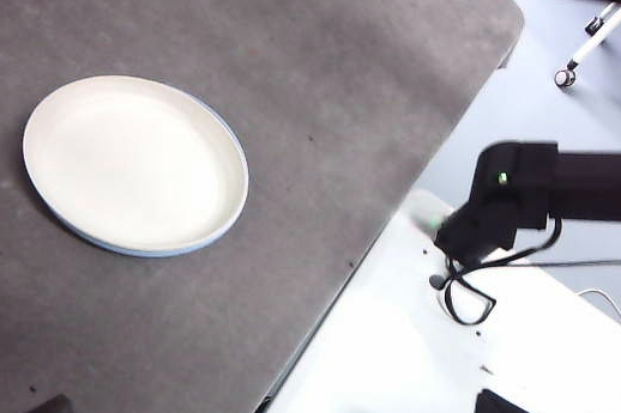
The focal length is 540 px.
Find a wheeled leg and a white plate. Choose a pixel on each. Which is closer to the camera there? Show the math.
Wheeled leg: pixel (564, 78), depth ≈ 214.3 cm
White plate: pixel (132, 162), depth ≈ 53.3 cm
Compare the depths: 53.3 < 214.3
Answer: white plate
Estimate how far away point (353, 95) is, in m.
0.678
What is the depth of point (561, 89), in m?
2.112
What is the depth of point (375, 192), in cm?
62.4
